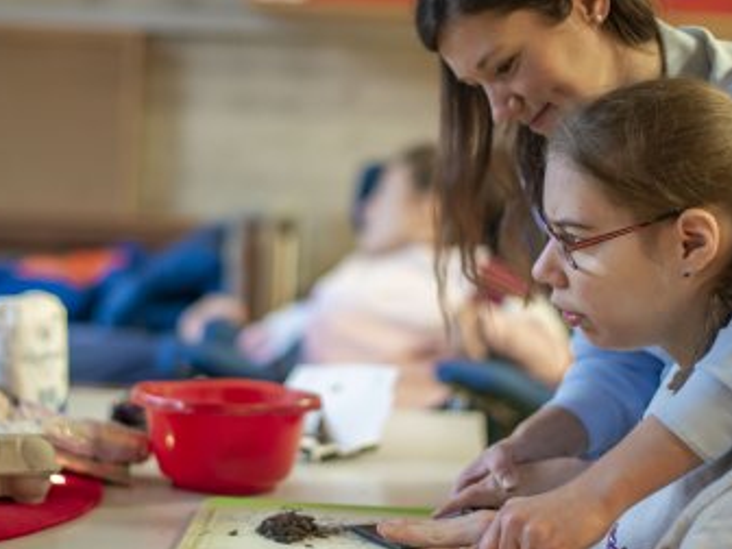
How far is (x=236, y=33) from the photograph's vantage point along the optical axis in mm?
4379

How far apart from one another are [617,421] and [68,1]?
3215 millimetres

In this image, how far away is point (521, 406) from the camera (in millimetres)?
2386

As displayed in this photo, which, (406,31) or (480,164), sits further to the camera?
(406,31)

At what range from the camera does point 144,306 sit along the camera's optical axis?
3.79 m

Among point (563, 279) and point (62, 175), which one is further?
point (62, 175)

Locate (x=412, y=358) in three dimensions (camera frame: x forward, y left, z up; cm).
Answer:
(310, -10, -17)

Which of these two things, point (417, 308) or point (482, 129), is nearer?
point (482, 129)

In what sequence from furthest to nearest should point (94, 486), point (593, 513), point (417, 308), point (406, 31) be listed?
point (406, 31)
point (417, 308)
point (94, 486)
point (593, 513)

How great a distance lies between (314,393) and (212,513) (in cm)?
40

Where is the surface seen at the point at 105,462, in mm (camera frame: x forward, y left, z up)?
(1495, 257, -186)

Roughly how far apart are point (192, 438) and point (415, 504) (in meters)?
0.23

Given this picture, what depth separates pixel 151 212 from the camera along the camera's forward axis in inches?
176

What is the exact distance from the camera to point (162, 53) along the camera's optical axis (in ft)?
14.5

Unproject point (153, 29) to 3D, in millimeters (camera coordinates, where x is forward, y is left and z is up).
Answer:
(4360, 614, 708)

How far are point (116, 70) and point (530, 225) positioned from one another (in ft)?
9.38

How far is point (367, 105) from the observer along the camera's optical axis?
4394mm

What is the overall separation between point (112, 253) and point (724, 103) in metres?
3.09

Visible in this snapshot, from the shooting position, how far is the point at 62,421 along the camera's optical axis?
151 cm

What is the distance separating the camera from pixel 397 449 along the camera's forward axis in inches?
70.9

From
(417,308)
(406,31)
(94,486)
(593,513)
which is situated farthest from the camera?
(406,31)

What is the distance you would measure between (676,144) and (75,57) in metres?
3.36

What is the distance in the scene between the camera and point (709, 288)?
48.9 inches
